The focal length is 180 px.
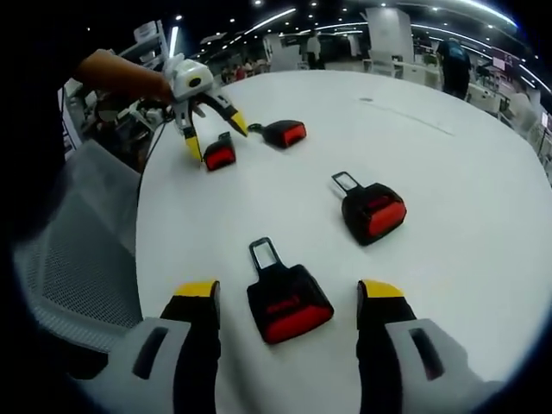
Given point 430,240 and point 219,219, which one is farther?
point 219,219

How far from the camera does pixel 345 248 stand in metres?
0.153

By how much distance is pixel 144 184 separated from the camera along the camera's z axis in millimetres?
348

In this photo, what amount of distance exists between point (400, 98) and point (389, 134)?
34.6cm

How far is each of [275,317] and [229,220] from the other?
131mm

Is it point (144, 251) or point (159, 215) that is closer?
point (144, 251)

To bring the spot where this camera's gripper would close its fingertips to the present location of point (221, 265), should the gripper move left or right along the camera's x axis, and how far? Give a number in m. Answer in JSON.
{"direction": "left", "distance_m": 0.063}

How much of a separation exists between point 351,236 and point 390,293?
8.4cm

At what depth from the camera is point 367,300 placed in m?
0.079

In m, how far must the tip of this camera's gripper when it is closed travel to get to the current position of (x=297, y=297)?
0.017

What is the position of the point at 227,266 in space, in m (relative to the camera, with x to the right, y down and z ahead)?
(-0.052, 0.060, 0.163)

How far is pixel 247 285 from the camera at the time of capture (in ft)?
0.481

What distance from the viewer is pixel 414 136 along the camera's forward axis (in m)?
0.262

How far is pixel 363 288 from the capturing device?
0.090 metres

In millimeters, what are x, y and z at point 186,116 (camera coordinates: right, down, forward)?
(-171, -160, 270)

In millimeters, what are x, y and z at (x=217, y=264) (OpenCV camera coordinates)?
(-63, 59, 167)

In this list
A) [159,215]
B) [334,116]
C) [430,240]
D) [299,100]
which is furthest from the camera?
[299,100]

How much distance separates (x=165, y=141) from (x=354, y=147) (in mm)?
642

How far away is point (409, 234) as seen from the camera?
145mm

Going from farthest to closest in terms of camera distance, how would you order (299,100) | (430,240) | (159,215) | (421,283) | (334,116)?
(299,100), (334,116), (159,215), (430,240), (421,283)

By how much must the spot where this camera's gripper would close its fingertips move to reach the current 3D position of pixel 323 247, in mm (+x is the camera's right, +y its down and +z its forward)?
(33, -23, 33)

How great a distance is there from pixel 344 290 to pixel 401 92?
77.2 centimetres

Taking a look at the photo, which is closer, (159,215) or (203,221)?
(203,221)

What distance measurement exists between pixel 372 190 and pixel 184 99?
1.049ft

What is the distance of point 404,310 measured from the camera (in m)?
0.063

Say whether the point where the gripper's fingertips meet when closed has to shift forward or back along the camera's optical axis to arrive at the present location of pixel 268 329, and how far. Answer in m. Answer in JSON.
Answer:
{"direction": "back", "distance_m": 0.028}

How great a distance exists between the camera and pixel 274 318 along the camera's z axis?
0.101 meters
